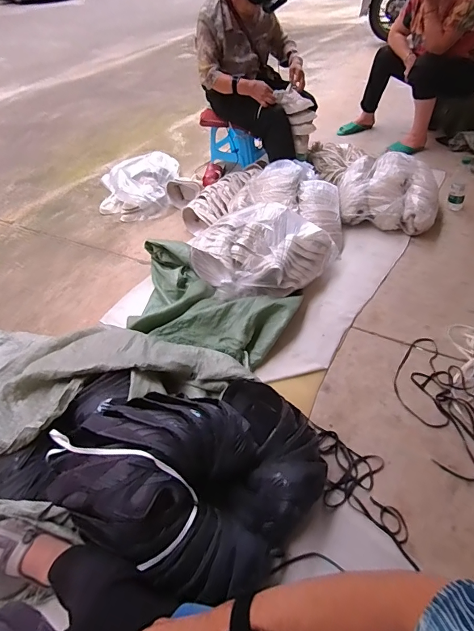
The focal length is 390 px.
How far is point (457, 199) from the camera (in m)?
1.636
